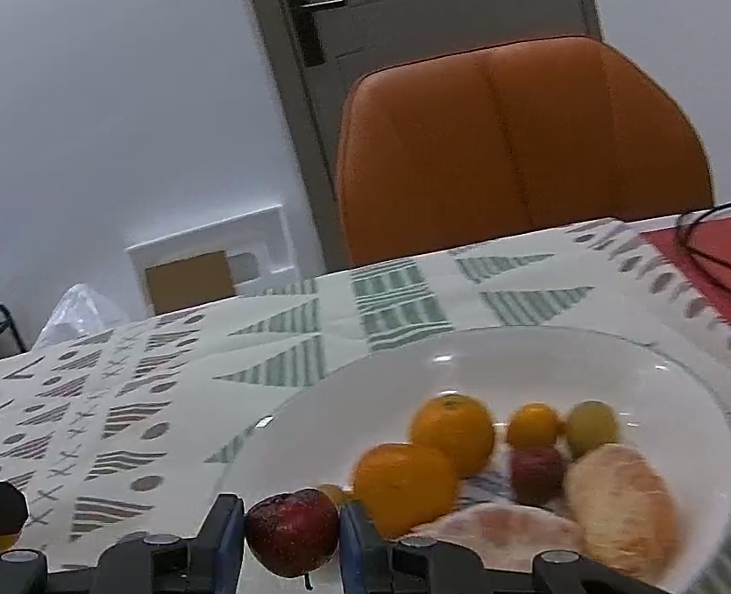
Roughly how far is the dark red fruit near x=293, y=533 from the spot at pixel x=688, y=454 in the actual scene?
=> 174 mm
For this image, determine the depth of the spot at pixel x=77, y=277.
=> 1812 mm
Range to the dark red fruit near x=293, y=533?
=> 119 mm
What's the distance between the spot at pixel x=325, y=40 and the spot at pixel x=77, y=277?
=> 986 mm
